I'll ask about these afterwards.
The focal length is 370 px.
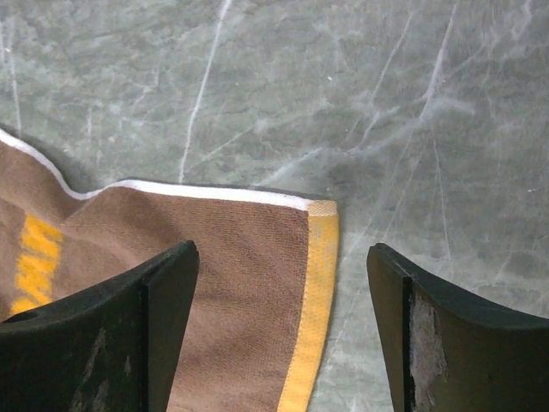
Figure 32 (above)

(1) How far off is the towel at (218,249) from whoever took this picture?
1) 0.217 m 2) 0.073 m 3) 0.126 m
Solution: 1) 0.217 m
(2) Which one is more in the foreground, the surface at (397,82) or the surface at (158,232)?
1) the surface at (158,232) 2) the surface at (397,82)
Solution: 2) the surface at (397,82)
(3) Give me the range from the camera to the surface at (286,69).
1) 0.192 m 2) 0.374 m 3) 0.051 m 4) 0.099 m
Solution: 1) 0.192 m
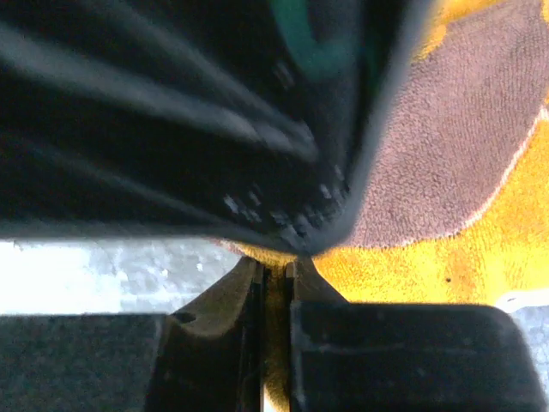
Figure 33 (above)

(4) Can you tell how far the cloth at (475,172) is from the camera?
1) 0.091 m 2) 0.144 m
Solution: 2) 0.144 m
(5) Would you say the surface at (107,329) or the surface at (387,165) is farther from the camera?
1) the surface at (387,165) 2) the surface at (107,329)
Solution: 1) the surface at (387,165)
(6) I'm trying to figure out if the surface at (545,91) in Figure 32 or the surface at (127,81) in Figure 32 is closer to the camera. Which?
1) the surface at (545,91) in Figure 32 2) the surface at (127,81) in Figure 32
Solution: 1) the surface at (545,91) in Figure 32
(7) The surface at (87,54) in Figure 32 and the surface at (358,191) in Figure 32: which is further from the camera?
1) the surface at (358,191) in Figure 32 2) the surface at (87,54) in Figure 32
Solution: 2) the surface at (87,54) in Figure 32
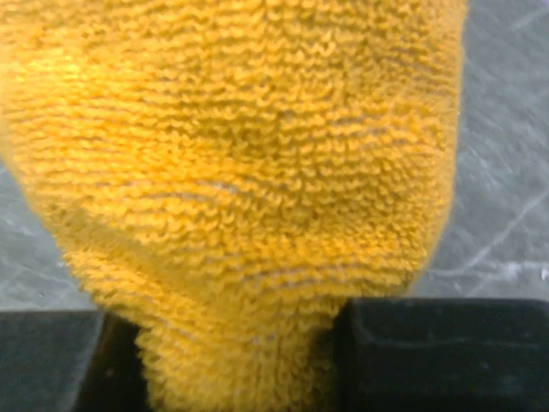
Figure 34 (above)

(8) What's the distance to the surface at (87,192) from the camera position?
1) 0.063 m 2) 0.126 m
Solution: 1) 0.063 m
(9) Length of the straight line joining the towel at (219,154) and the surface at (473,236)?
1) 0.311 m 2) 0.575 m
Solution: 1) 0.311 m
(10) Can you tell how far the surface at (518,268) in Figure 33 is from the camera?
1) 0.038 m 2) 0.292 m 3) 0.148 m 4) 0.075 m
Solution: 3) 0.148 m
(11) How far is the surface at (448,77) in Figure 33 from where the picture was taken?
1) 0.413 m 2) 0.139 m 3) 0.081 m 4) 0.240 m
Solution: 2) 0.139 m
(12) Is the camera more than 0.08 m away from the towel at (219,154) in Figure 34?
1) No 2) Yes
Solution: 1) No
